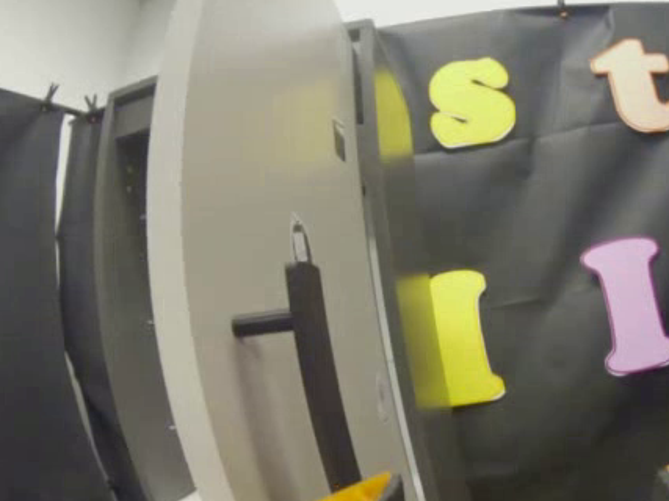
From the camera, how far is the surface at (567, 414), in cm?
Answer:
It's about 71.6cm away.
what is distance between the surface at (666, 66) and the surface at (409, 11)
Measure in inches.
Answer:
24.8in
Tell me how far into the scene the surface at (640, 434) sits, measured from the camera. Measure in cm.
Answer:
Its depth is about 65.8cm.
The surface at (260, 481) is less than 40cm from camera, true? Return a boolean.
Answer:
true
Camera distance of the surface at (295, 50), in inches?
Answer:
Maybe 12.2in.
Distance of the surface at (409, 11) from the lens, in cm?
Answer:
110.6cm from the camera.
